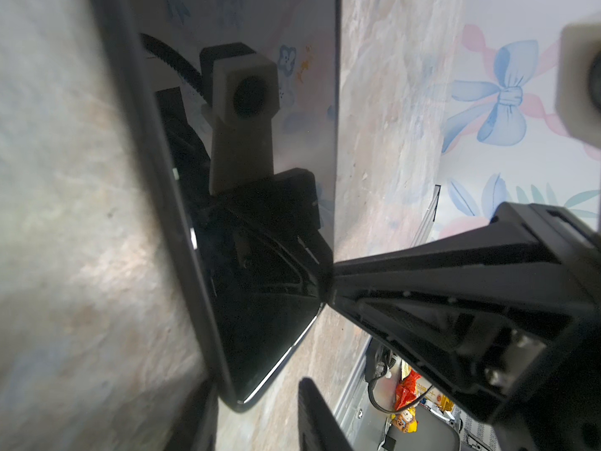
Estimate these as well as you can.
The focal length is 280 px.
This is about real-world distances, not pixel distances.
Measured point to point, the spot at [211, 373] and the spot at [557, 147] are sixty-one centimetres apart.
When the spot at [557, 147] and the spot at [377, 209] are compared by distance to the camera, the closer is the spot at [377, 209].
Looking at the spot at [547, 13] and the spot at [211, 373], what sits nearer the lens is the spot at [211, 373].
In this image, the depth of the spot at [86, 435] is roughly six centimetres.
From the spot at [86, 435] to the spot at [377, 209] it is twenty-two centimetres.
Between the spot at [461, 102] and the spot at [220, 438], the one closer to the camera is the spot at [220, 438].
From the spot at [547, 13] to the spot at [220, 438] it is sixty-one centimetres.
